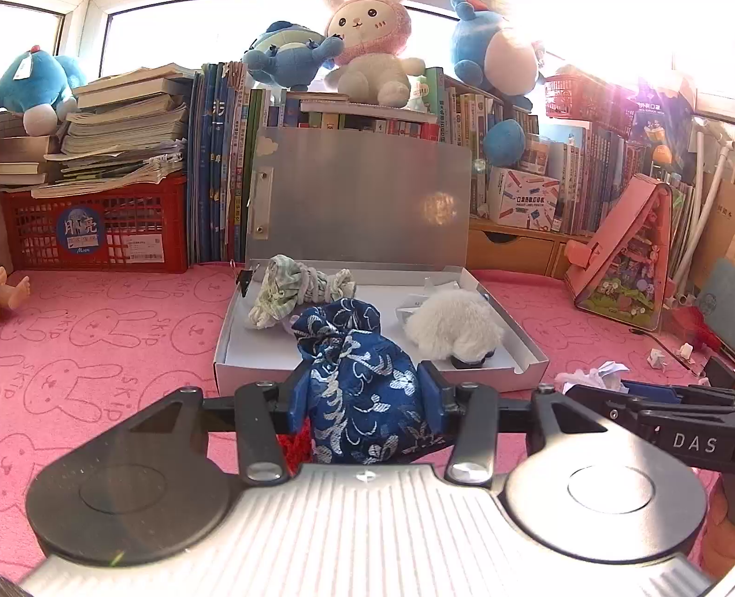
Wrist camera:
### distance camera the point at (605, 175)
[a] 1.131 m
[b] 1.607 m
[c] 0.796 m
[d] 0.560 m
d

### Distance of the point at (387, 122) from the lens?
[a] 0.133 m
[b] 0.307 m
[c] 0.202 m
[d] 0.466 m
d

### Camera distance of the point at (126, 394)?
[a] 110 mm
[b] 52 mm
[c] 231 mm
c

